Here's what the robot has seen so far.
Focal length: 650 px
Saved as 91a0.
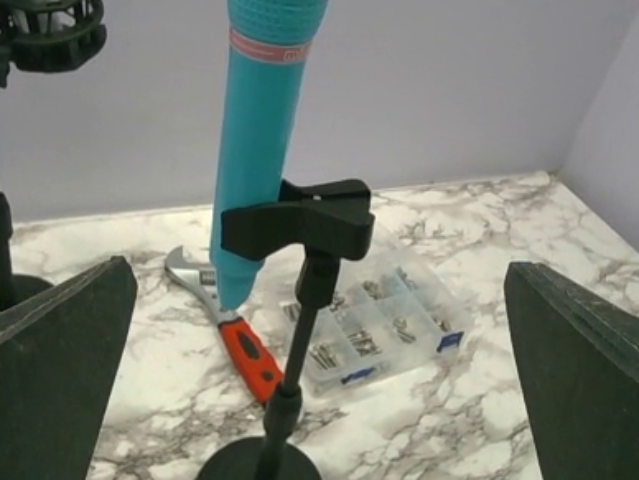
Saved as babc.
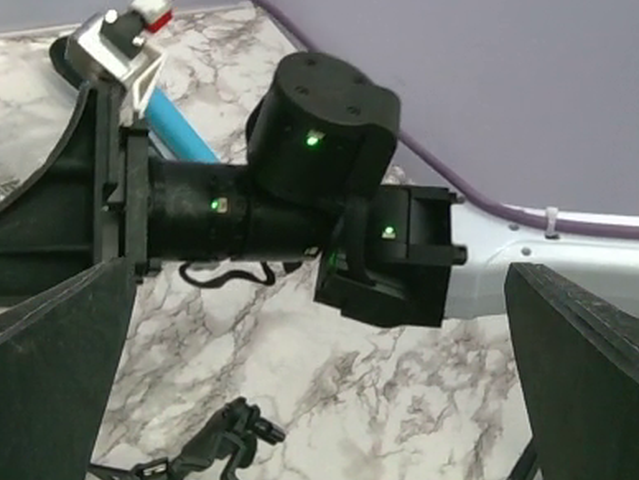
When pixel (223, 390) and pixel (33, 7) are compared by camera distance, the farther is pixel (33, 7).
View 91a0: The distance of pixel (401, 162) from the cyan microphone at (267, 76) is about 661 mm.
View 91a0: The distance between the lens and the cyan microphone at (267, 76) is 285 mm.
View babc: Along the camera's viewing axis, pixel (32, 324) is 106 mm out.
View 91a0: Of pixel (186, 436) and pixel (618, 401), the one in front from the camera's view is pixel (618, 401).
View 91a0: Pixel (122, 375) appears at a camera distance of 613 mm.
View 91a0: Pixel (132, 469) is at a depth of 545 mm.
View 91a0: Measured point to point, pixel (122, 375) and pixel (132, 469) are 97 mm apart.
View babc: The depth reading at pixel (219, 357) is 610 mm.
